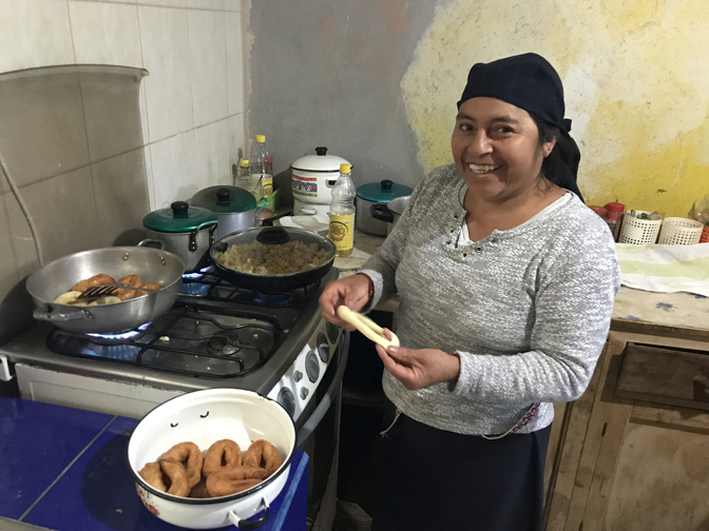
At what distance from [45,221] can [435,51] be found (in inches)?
54.0

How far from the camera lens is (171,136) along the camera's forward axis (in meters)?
1.53

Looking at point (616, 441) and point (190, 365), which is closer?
point (190, 365)

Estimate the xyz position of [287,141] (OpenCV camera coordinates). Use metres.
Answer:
(-0.27, -0.49, 2.08)

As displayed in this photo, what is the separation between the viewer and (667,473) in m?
1.51

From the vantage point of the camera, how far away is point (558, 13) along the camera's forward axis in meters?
1.72

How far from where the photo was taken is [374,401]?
6.11 ft

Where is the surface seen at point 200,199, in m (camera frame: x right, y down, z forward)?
(-0.44, -0.19, 1.49)

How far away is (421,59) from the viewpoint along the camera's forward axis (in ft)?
6.15

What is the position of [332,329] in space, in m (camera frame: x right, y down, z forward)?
(-0.05, 0.16, 1.28)

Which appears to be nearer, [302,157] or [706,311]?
[706,311]

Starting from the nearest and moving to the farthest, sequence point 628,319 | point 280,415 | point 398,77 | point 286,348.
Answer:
point 280,415, point 286,348, point 628,319, point 398,77

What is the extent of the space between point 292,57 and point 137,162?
0.84m

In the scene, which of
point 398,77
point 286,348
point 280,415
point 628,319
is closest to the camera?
point 280,415

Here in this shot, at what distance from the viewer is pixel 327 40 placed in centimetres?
191

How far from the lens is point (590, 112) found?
182 centimetres

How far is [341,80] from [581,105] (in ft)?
2.83

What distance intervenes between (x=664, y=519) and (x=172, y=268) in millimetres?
1584

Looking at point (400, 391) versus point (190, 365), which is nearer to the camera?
point (190, 365)

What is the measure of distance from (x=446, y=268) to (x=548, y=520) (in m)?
1.07

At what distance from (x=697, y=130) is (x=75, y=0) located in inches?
74.1

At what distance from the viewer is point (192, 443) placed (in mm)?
837

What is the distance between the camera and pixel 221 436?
0.87m
